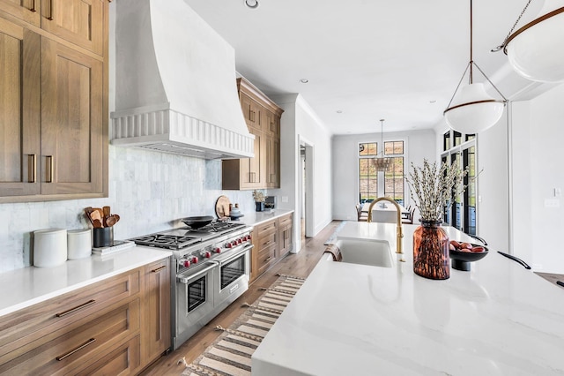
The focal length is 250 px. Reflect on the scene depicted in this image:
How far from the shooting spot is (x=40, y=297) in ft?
3.99

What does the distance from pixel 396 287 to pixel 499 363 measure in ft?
1.70

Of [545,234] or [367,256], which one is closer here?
[367,256]

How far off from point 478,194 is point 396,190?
3867 millimetres

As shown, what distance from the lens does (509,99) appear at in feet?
12.3

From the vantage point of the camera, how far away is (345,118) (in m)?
6.64

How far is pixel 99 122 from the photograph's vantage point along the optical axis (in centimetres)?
179

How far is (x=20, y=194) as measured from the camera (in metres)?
1.37

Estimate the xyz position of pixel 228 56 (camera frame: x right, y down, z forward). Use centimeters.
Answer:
(-62, -154, 293)

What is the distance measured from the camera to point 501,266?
149cm

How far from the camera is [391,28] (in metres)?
2.74

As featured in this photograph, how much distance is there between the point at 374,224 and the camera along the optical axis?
9.27 feet

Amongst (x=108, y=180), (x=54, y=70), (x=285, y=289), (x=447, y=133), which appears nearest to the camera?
(x=54, y=70)

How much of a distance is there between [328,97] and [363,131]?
380 cm

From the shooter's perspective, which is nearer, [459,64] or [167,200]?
[167,200]

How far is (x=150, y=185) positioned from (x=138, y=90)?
0.90 metres

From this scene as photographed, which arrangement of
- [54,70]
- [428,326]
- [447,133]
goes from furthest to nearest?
[447,133] > [54,70] > [428,326]

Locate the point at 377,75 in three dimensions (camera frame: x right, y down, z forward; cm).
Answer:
(151, -178, 396)

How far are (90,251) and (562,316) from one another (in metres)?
2.59

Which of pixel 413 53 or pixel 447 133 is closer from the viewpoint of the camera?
pixel 413 53

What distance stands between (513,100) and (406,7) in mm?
2643

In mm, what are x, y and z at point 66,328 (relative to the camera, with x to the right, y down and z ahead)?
(-1143, 746, 1331)

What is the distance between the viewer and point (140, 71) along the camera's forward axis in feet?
6.86
